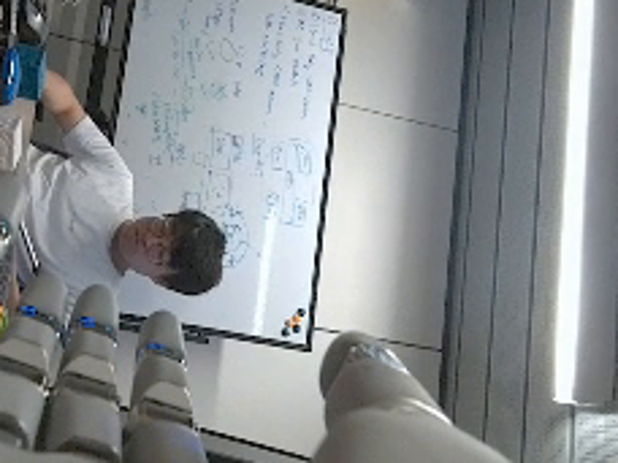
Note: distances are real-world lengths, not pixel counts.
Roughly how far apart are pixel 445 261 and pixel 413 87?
67.1cm

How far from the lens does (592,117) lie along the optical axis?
1.918 m

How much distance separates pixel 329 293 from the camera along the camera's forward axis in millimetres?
2361

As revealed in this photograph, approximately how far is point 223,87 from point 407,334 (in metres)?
1.126

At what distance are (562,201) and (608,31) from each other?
458mm

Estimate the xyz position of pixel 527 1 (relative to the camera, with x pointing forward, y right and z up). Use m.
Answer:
(2.481, 0.753, 0.749)

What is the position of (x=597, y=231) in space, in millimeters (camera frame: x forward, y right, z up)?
(1848, 772, -17)

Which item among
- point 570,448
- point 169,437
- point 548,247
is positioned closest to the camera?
point 169,437

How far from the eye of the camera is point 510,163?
93.35 inches

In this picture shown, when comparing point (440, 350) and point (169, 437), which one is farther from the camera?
point (440, 350)

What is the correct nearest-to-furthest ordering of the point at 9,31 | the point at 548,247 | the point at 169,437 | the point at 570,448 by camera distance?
1. the point at 169,437
2. the point at 9,31
3. the point at 570,448
4. the point at 548,247

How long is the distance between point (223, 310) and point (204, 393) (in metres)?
0.340

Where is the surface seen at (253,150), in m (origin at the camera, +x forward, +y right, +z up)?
(2.122, -0.209, 0.251)

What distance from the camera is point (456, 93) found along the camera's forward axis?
8.943 ft

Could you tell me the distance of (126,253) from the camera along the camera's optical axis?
1.556m

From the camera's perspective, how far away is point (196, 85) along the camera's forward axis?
209.7cm

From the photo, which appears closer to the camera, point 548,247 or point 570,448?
point 570,448

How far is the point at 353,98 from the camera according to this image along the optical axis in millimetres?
2561

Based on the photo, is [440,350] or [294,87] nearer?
[294,87]

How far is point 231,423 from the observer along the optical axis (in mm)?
2123

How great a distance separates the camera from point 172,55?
208.9 cm

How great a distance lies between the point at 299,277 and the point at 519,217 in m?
0.787

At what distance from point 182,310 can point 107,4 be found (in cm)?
98.3
